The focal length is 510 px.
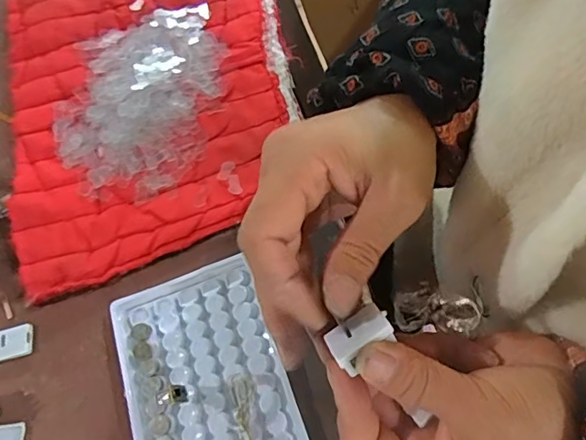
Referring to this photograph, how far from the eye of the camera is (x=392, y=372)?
20.3 cm

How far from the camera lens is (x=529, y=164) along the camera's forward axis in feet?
0.73

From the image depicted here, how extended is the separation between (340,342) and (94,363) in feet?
0.64

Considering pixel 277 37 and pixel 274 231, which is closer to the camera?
pixel 274 231

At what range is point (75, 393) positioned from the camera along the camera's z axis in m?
0.33

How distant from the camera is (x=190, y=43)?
0.42 metres

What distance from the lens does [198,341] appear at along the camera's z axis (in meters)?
0.33

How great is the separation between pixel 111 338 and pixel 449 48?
0.890ft

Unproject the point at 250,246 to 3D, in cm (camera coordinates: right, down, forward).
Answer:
(-1.5, 1.0, 20.2)

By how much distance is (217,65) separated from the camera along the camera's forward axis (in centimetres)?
41.1

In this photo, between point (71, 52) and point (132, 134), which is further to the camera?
point (71, 52)

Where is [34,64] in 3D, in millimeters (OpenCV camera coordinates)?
(-209, -129, 443)

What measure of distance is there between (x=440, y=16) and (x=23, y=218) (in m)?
0.31

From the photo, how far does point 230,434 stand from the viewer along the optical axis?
0.30m

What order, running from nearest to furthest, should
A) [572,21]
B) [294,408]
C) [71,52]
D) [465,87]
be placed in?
[572,21] < [465,87] < [294,408] < [71,52]

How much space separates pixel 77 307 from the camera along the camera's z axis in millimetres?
356

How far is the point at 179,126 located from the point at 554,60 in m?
0.28

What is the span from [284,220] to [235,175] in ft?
0.57

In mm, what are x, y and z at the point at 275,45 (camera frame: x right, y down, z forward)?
(-12, -144, 416)

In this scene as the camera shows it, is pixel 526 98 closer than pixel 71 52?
Yes

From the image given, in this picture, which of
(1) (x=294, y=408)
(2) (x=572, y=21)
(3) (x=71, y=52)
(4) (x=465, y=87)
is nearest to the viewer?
(2) (x=572, y=21)

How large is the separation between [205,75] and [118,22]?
107mm

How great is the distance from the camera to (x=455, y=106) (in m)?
0.24
